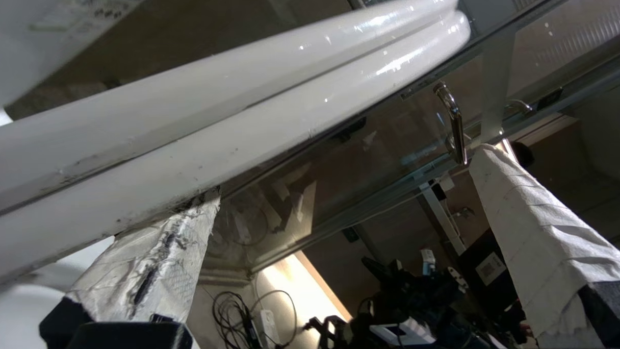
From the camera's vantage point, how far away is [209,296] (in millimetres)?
1122

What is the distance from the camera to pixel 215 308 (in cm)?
110.8

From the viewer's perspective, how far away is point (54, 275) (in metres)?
0.45

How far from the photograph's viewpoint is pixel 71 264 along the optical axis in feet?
1.48

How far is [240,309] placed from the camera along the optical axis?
3.891 ft

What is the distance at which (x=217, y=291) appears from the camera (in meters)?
1.17

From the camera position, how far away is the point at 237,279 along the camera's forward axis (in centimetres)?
124.1
